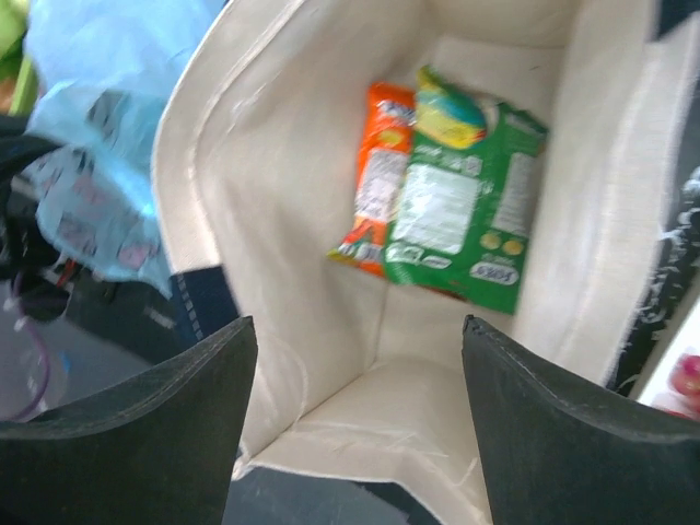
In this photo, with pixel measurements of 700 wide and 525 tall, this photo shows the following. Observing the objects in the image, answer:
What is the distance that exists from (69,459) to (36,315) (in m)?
0.619

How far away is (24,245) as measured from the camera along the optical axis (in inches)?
18.88

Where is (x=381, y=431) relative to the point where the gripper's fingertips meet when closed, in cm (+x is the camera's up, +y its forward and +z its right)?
(-6.6, 9.1, 1.3)

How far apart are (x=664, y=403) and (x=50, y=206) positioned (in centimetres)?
54.3

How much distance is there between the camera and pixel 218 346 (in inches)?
4.60

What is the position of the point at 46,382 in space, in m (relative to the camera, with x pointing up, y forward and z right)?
(-0.144, 0.573, -0.364)

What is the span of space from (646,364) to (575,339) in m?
0.242

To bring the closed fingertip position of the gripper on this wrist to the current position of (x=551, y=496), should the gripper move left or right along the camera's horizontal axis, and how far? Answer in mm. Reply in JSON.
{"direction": "right", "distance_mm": 32}

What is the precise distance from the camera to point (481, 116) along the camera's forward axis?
14.09 inches

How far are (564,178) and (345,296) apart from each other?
218 millimetres

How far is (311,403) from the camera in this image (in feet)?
0.875

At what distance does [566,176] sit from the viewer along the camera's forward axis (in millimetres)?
230

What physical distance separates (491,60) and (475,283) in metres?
0.201

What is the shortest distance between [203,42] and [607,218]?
0.199 metres

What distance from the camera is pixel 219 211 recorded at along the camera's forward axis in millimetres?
267

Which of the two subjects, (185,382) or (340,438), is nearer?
(185,382)

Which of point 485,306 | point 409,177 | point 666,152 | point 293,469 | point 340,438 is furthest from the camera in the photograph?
point 485,306

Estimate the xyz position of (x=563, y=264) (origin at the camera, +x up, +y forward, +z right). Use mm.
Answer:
(-1, 217, 100)

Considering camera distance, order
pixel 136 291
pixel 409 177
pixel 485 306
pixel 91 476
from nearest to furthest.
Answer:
pixel 91 476, pixel 409 177, pixel 485 306, pixel 136 291

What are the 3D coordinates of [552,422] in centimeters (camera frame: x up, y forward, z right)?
(-2.7, 7.9, 3.5)

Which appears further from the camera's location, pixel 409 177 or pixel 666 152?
pixel 409 177

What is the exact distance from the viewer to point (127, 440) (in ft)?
0.232

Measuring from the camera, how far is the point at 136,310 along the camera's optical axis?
53.3 cm

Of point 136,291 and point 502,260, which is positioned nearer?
point 502,260

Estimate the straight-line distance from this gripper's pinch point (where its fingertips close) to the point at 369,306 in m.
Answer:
0.292

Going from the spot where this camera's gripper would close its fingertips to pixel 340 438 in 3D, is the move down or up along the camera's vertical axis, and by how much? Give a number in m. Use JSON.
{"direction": "down", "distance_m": 0.066}

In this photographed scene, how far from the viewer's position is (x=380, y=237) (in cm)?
37.1
